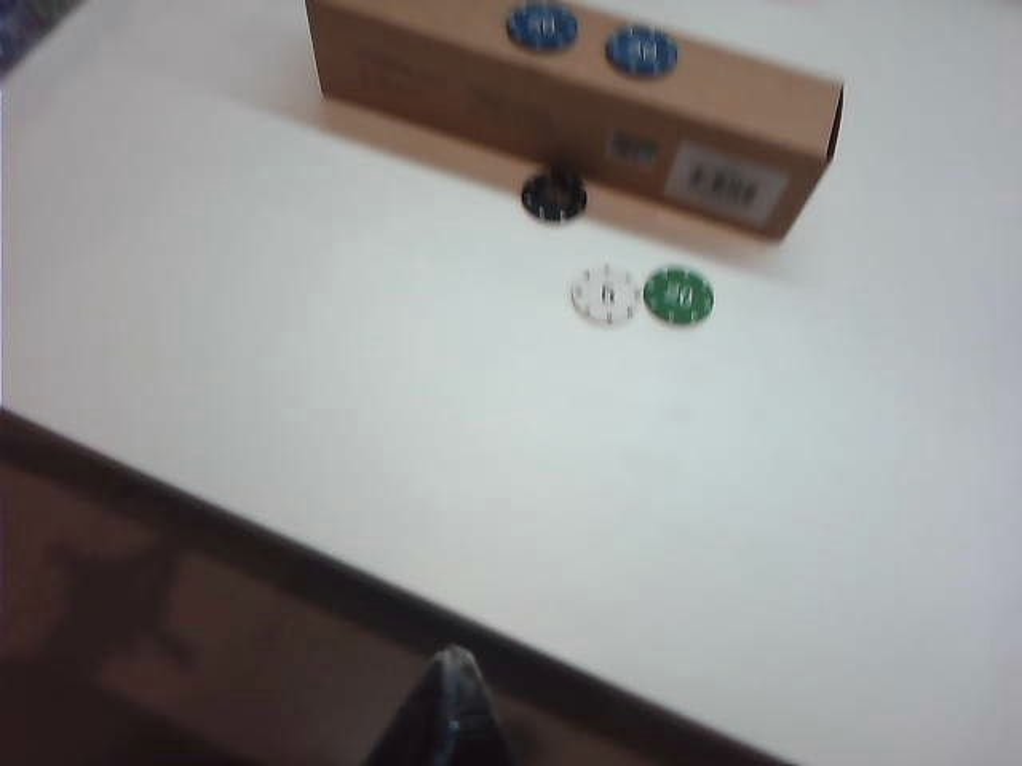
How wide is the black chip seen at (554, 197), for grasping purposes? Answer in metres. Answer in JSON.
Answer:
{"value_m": 0.039}
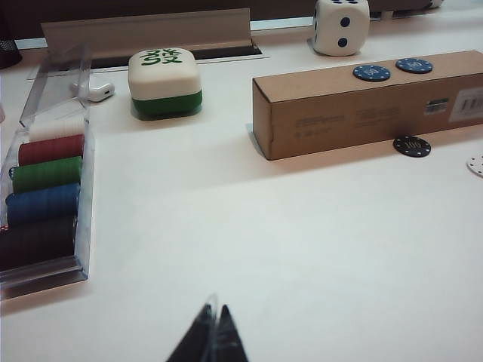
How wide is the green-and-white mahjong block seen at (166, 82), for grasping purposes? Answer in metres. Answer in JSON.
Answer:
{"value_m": 0.085}
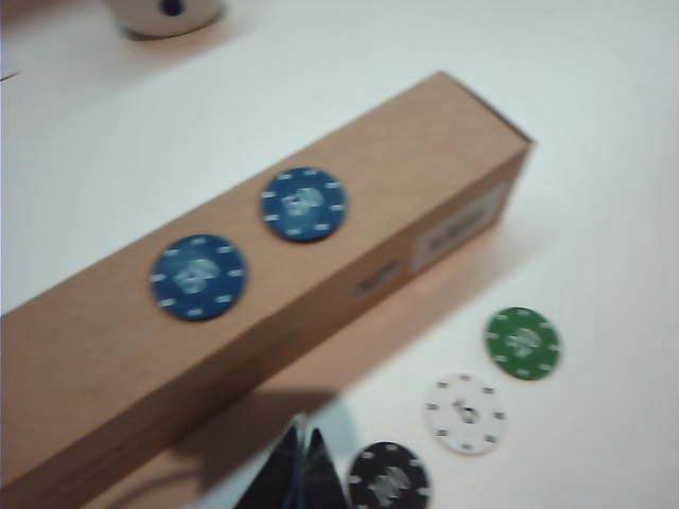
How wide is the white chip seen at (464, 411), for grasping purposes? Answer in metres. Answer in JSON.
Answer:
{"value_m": 0.039}
